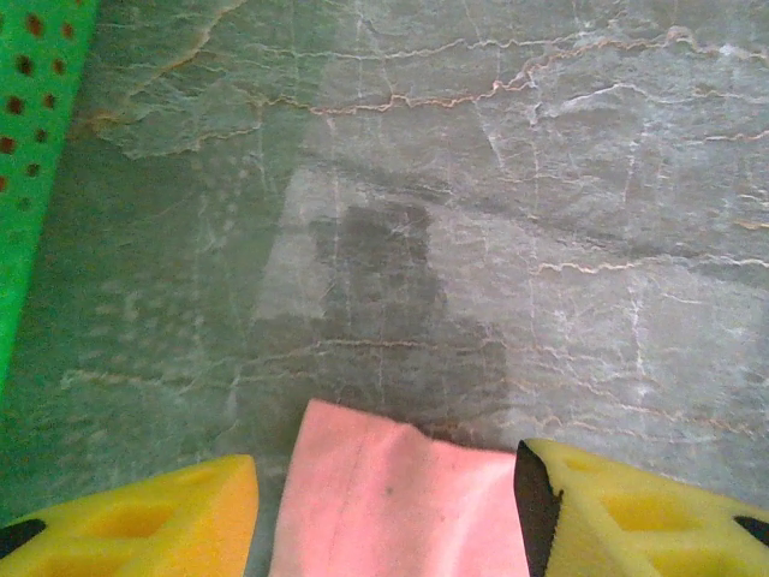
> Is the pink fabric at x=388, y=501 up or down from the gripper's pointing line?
Down.
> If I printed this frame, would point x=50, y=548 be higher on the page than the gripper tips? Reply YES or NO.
NO.
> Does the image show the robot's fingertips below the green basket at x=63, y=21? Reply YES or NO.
YES.
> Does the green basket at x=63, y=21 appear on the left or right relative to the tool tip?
Left.
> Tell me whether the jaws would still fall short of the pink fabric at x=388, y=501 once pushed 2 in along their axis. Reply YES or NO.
NO.
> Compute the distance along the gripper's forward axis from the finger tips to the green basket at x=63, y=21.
4.2 cm.
